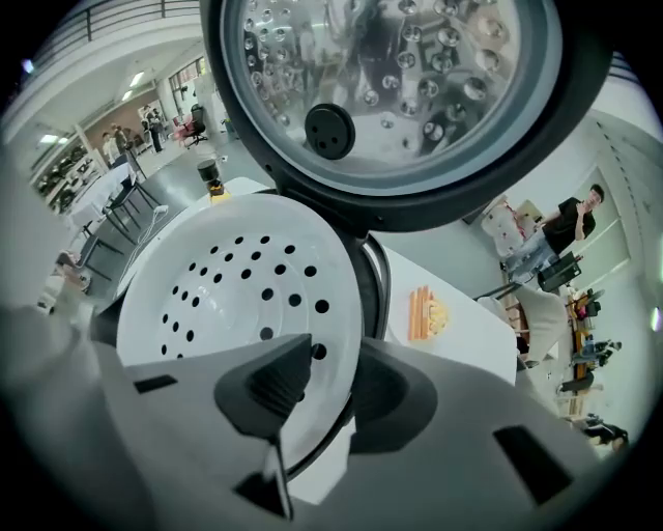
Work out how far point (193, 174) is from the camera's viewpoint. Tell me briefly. Roughly 184.7cm from the viewpoint.
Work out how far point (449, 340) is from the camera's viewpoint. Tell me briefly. Roughly 28.1cm from the viewpoint.
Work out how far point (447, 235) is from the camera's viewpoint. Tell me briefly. Roughly 154.4cm from the viewpoint.
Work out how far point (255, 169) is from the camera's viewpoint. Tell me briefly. Roughly 183.6cm from the viewpoint.
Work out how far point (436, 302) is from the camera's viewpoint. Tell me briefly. Roughly 25.8cm from the viewpoint.
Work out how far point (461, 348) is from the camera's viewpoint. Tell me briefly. Roughly 27.0cm from the viewpoint.
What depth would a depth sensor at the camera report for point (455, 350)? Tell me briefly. Maybe 27.0cm.
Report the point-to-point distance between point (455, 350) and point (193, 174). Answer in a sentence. They're about 334.6cm apart.
